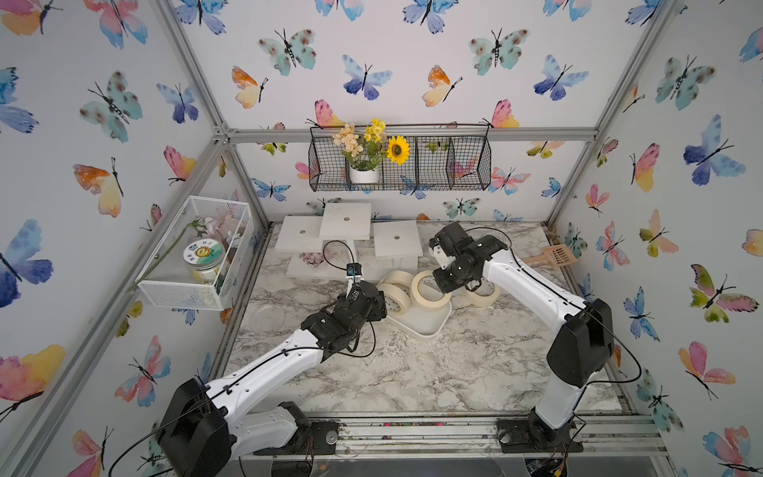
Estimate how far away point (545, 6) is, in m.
0.727
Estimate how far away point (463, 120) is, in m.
0.957
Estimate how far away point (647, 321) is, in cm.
79.1
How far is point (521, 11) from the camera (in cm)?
73.6
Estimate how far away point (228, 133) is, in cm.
93.7
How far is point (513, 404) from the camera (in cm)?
80.8
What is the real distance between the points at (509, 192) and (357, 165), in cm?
60.3
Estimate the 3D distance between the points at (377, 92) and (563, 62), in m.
0.520
